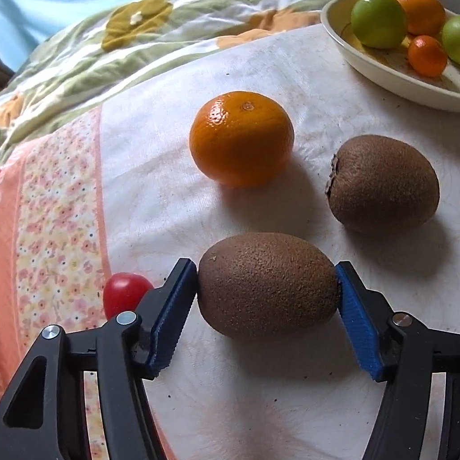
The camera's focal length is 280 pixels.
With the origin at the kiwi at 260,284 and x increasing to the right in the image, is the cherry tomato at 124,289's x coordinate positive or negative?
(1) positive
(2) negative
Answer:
(2) negative
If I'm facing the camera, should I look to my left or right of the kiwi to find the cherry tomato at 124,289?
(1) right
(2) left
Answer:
(1) right
